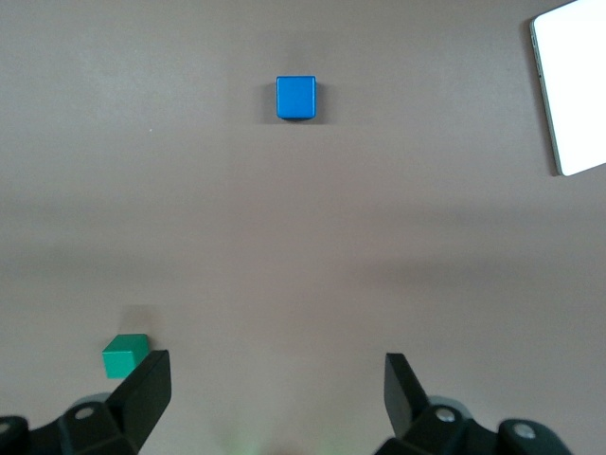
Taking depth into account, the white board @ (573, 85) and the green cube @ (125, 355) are 75.9 centimeters apart.
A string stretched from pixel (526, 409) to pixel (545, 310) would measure 19.5 centimeters.
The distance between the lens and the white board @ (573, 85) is 49.9 centimeters.
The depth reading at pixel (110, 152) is 52.5 centimeters.
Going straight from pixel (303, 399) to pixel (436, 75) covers 55.8 centimeters.
